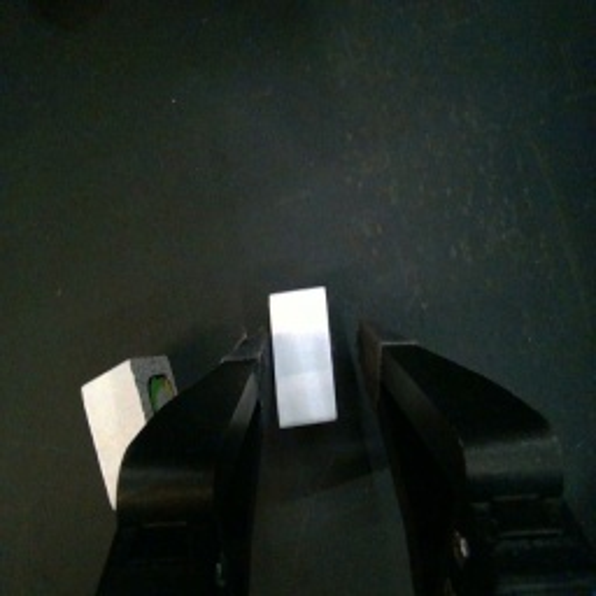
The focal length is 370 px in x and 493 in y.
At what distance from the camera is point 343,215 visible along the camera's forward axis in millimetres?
157

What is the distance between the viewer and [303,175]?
15.9 centimetres

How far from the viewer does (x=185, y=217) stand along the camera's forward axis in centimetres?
15.9
